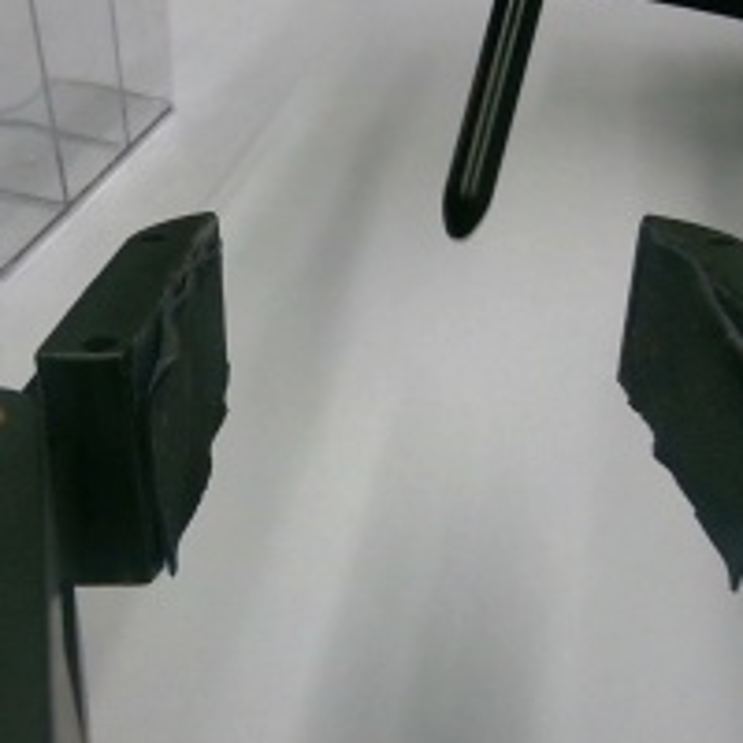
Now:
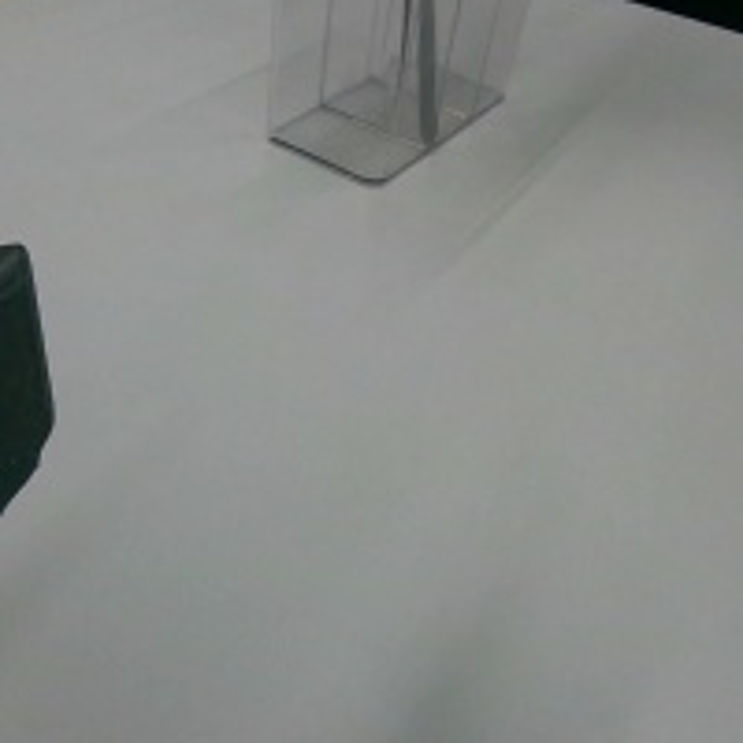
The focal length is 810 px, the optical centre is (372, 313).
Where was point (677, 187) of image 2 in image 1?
[403, 183]
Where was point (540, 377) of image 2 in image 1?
[238, 539]
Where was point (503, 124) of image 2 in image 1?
[176, 144]
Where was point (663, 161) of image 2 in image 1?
[381, 151]
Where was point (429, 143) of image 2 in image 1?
[65, 199]
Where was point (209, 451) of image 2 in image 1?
out of view
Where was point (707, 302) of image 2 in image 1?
[455, 343]
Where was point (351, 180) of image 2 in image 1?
out of view
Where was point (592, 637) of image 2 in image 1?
out of view
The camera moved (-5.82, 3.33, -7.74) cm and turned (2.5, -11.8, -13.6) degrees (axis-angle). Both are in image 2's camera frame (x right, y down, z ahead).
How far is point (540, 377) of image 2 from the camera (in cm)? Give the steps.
In image 1: (238, 539)
Lens distortion: small
Without the rotation = (238, 539) rotated by (-2.5, 11.8, 13.6) degrees = (351, 554)
Parallax in x = 351 - 540 = -189 px
Pixels from centre = 351 - 372 = -21 px
Depth = (focal length × move right - pixels from centre × move ahead) / parallax = (810 × (-5.82) - (-21) × (-7.74)) / (-189) = (-4714.2 - 162.54) / (-189) = -4876.74 / (-189) = 25.8 cm
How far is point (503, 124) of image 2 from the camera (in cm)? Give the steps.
In image 1: (176, 144)
Lens distortion: small
Without the rotation = (176, 144) rotated by (-2.5, 11.8, 13.6) degrees = (385, 163)
Parallax in x = 385 - 503 = -118 px
Pixels from centre = 385 - 372 = 13 px
Depth = (focal length × move right - pixels from centre × move ahead) / parallax = (810 × (-5.82) - 13 × (-7.74)) / (-118) = (-4714.2 - (-100.62)) / (-118) = -4613.58 / (-118) = 39.1 cm
